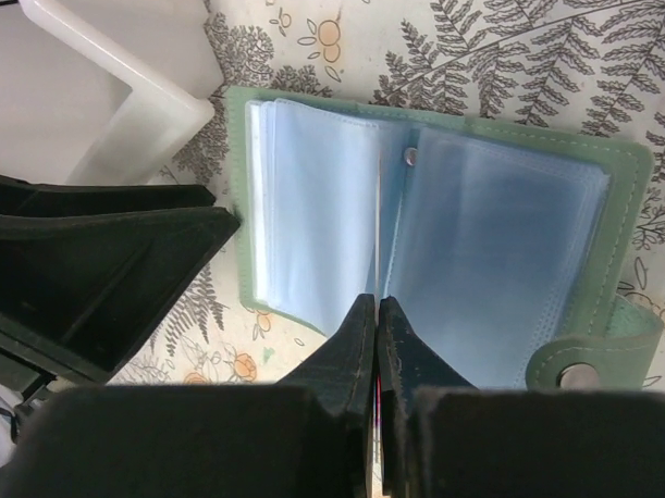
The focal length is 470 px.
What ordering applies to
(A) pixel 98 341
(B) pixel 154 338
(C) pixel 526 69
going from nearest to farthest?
(C) pixel 526 69
(A) pixel 98 341
(B) pixel 154 338

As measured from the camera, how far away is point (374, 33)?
6.86 inches

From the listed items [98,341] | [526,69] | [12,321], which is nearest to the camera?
[526,69]

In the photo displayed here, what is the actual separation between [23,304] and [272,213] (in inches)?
3.70

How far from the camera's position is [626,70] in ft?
0.407

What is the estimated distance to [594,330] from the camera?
134 millimetres

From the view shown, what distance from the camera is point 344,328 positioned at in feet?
0.366

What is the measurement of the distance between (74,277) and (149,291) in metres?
0.027

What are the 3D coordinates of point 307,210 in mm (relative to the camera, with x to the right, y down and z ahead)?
(-9, -14, 175)

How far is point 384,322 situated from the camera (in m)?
0.115

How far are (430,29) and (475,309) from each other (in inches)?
3.82

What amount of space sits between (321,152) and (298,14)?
0.234 ft

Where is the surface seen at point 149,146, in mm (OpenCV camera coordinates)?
(-81, -46, 220)

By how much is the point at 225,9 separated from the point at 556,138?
16.5cm

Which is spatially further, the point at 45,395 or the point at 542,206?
the point at 45,395

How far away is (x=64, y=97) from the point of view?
10.75 inches

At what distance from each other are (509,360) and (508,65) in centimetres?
9.6

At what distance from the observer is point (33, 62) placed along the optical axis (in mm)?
266

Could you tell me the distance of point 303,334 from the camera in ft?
0.755

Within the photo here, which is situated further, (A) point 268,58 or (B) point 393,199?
(A) point 268,58

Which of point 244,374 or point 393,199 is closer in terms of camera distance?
point 393,199

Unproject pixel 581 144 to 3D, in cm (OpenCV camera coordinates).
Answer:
(7.3, -3.1, 13.1)

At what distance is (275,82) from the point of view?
0.211 metres
